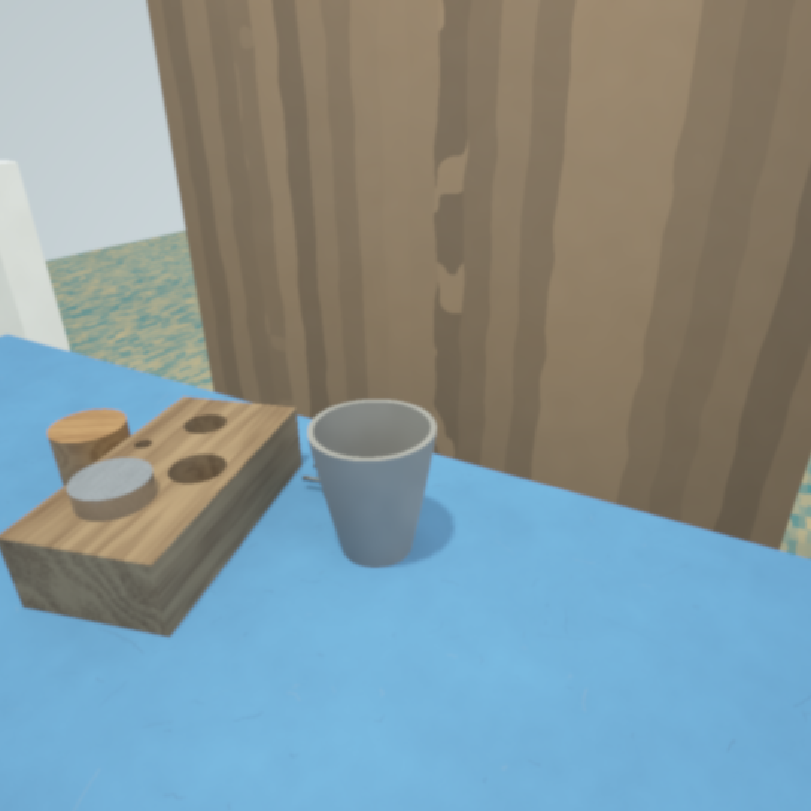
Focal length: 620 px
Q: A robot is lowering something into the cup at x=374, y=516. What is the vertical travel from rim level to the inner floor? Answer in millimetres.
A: 89
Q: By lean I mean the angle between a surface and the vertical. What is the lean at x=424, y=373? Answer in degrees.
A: 0
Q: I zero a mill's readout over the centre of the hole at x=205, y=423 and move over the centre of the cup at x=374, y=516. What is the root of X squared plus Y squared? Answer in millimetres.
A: 155
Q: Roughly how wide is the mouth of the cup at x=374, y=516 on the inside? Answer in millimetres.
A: 73
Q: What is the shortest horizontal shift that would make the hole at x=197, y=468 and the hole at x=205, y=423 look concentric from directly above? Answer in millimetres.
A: 65
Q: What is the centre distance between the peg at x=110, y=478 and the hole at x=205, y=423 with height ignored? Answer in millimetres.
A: 102
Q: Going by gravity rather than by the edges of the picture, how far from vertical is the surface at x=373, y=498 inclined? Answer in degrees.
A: 10
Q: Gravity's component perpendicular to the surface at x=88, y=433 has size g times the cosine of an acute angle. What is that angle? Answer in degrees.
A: 1
